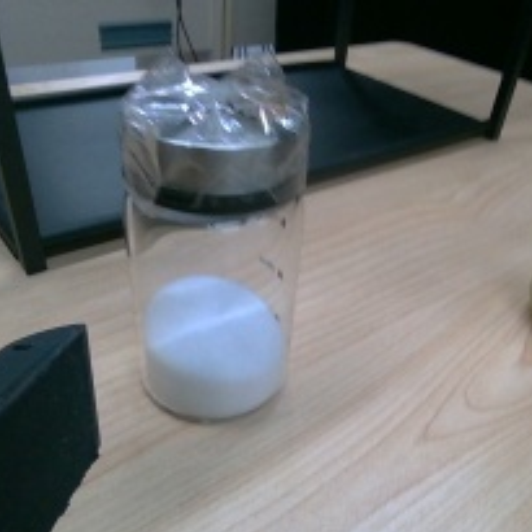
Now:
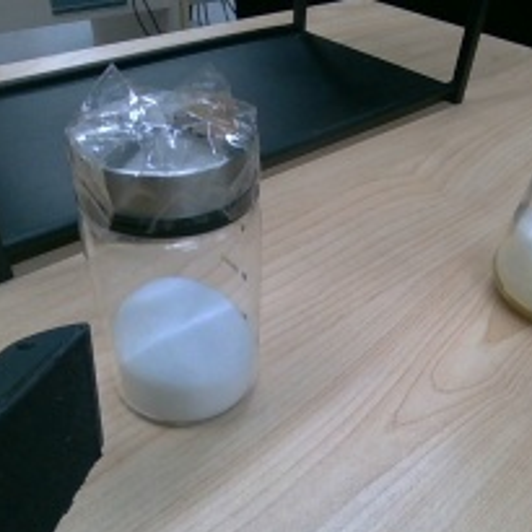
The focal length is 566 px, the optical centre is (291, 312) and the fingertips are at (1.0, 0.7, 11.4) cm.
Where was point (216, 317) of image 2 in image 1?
[249, 315]
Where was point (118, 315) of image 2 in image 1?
[151, 300]
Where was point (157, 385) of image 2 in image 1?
[184, 377]
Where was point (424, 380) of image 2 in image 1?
[457, 396]
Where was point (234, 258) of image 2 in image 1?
[273, 257]
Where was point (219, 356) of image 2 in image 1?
[249, 353]
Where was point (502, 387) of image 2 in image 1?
out of view
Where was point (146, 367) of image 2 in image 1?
[175, 357]
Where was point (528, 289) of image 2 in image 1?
out of view
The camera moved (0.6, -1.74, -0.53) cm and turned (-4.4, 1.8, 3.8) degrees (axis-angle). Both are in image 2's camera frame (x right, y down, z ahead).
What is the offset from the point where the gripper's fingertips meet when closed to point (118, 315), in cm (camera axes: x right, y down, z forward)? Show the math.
Same point in image 1: (151, 300)
Lens distortion: small
Without the rotation = (151, 300) rotated by (4.4, -1.8, -3.8) degrees = (129, 266)
Shift in y = 266 - 315 = -49 px
Pixels from centre = 266 - 312 = -46 px
Depth = (focal length × move down - pixels from centre × move ahead) / shift = (566 × (-1.74) - (-46) × (-0.53)) / (-49) = (-984.84 - 24.38) / (-49) = -1009.22 / (-49) = 20.6 cm
Right of the camera = (x - centre x) × depth / focal length = (118 - 291) × 20.6 / 566 = -6.3 cm
Down from the camera = (y - centre y) × depth / focal length = (315 - 312) × 20.6 / 566 = 0.1 cm
From the fingertips = (right, down, depth) - fingertips = (-6.3, 0.1, 20.6) - (1.0, 0.7, 11.4) = (-7.3, -0.6, 9.2) cm
Between the fingers? no
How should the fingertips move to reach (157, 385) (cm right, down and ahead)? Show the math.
Same point in image 1: (184, 377)
Lens distortion: small
Without the rotation = (184, 377) rotated by (4.4, -1.8, -3.8) degrees = (169, 341)
Shift in y = 341 - 385 = -44 px
Pixels from centre = 341 - 312 = 29 px
Depth = (focal length × move down - pixels from centre × move ahead) / shift = (566 × (-1.74) - 29 × (-0.53)) / (-44) = (-984.84 - (-15.37)) / (-44) = -969.47 / (-44) = 22.0 cm
Right of the camera = (x - centre x) × depth / focal length = (157 - 291) × 22.0 / 566 = -5.2 cm
Down from the camera = (y - centre y) × depth / focal length = (385 - 312) × 22.0 / 566 = 2.8 cm
From the fingertips = (right, down, depth) - fingertips = (-5.2, 2.8, 22.0) - (1.0, 0.7, 11.4) = (-6.2, 2.1, 10.6) cm
Between the fingers? no
